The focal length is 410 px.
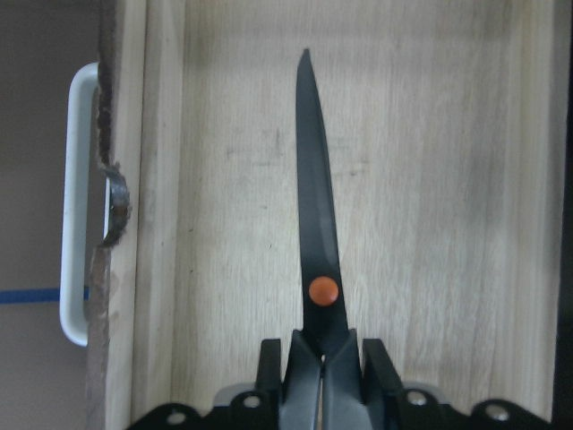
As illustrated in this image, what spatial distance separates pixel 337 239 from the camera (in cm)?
14.3

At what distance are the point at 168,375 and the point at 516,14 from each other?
0.318 metres

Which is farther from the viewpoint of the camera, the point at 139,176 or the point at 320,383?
the point at 139,176

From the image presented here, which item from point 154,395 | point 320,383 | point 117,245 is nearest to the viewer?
point 320,383

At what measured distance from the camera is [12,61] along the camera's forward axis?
306 millimetres

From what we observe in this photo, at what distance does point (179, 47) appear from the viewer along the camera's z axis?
269mm

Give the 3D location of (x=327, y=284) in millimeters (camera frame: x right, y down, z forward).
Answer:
(13, 24, 141)

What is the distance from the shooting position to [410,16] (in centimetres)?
26.5

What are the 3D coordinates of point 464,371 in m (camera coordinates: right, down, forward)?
(0.111, 0.100, 0.264)

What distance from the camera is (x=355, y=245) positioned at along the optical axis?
0.877 feet

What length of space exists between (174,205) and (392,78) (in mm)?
163

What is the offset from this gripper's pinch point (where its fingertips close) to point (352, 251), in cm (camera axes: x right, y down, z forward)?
(2.8, -3.5, 10.7)

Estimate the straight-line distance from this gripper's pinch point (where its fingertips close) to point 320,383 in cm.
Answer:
2.0

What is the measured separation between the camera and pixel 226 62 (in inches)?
10.77

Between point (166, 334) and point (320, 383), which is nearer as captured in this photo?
point (320, 383)

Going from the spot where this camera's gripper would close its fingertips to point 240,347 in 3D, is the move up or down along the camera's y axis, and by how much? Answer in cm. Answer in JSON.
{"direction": "down", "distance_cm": 3.0}

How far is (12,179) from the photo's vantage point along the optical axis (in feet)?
1.009

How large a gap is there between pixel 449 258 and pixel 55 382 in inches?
11.94

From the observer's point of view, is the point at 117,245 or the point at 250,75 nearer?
the point at 117,245

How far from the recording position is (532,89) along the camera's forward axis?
23.0 centimetres

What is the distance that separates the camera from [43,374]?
1.030ft

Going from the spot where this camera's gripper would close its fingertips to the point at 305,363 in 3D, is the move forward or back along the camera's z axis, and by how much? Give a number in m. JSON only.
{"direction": "back", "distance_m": 0.020}

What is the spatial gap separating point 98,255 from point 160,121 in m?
0.087

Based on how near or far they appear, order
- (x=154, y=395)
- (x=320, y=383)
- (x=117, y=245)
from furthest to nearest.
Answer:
(x=154, y=395) → (x=117, y=245) → (x=320, y=383)

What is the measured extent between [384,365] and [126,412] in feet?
0.563

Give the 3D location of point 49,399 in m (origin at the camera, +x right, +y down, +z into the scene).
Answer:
(-0.184, 0.142, 0.315)

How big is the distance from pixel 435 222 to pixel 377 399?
15.8 centimetres
